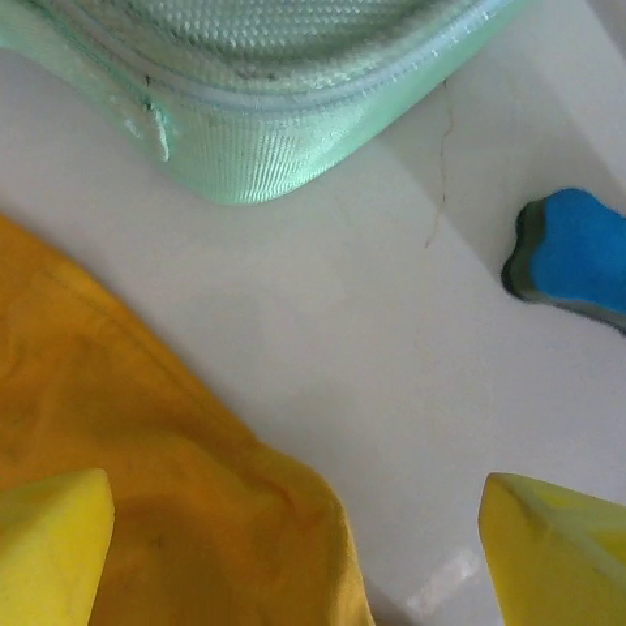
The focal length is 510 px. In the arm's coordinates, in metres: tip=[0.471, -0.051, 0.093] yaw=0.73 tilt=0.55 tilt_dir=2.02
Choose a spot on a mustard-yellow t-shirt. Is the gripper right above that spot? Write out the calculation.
Mustard-yellow t-shirt: at (34, 391)
Where the gripper would land: (259, 428)
Error right in the picture ~ -0.070 m
Error up in the picture ~ 0.012 m
Picture right, in the arm's axes = (cos(yaw), sin(yaw)) = (cos(0.73), sin(0.73)) = (0.745, 0.667)
Picture up, in the arm's axes = (-sin(yaw), cos(yaw)) = (-0.667, 0.745)
Move = error right * picture right + error up * picture up = -0.070 * (0.745, 0.667) + 0.012 * (-0.667, 0.745) = (-0.060, -0.038) m
Goal = tip + move = (0.471, -0.051) + (-0.060, -0.038) = (0.411, -0.089) m
Distance to move = sqrt((-0.060)**2 + (-0.038)**2) = 0.071 m
Lined up (within 0.02 m)? 0.071 >= 0.02, so no
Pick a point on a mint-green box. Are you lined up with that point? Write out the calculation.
Mint-green box: at (269, 78)
Where the gripper would land: (259, 428)
Error right in the picture ~ -0.008 m
Error up in the picture ~ 0.073 m
Picture right, in the arm's axes = (cos(yaw), sin(yaw)) = (cos(0.73), sin(0.73)) = (0.745, 0.667)
Picture up, in the arm's axes = (-sin(yaw), cos(yaw)) = (-0.667, 0.745)
Move = error right * picture right + error up * picture up = -0.008 * (0.745, 0.667) + 0.073 * (-0.667, 0.745) = (-0.055, 0.049) m
Goal = tip + move = (0.471, -0.051) + (-0.055, 0.049) = (0.416, -0.002) m
Distance to move = sqrt((-0.055)**2 + 0.049**2) = 0.074 m
Lined up (within 0.02 m)? 0.074 >= 0.02, so no
